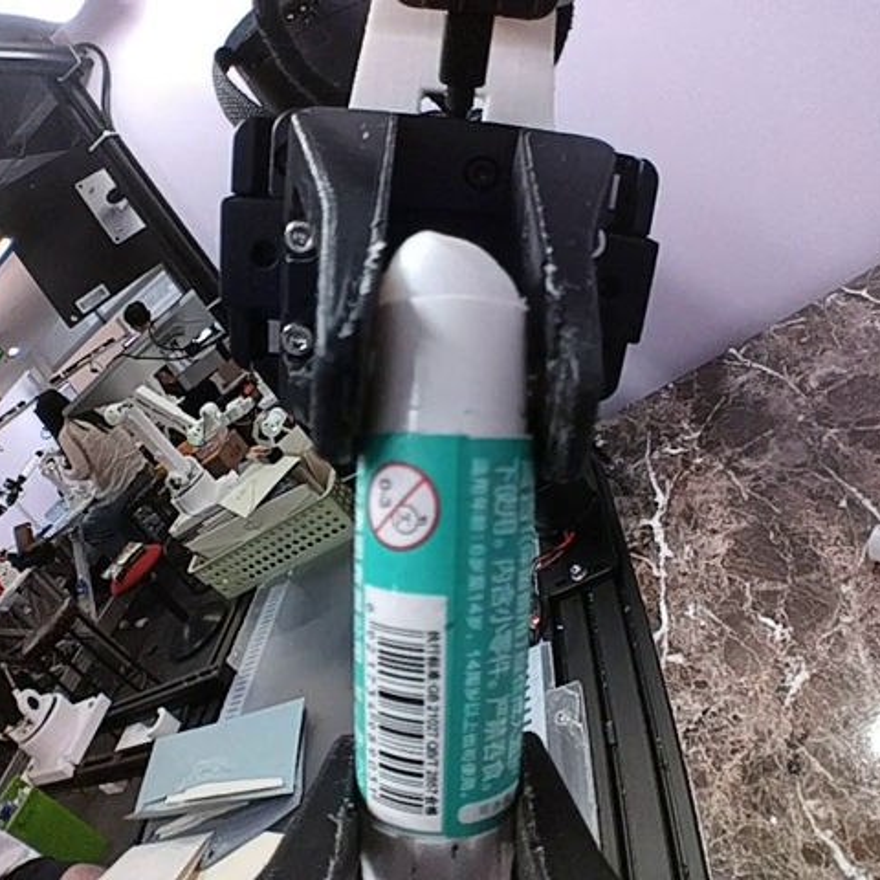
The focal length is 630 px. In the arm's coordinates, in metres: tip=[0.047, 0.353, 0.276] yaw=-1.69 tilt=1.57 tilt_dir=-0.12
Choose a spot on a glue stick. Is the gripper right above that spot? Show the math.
Glue stick: pixel (426, 622)
Spot straight below the gripper: below the picture
Offset right in the picture ≈ 0.018 m
Offset up in the picture ≈ -0.005 m (measured parallel to the ground, though from here the point appears above the landing spot)
Picture right, in the arm's axes = (cos(yaw), sin(yaw)) = (cos(-1.69), sin(-1.69)) = (-0.119, -0.993)
Picture up, in the arm's axes = (-sin(yaw), cos(yaw)) = (0.993, -0.119)
Move = offset right × picture right + offset up × picture up = 0.018 × (-0.119, -0.993) + (-0.005) × (0.993, -0.119) = (-0.007, -0.017) m
New position = tip + move = (0.047, 0.353) + (-0.007, -0.017) = (0.040, 0.336) m
Length of the move = √((-0.007)² + (-0.017)²) = 0.018 m
Lined up (within 0.02 m)? 0.018 < 0.02, so yes
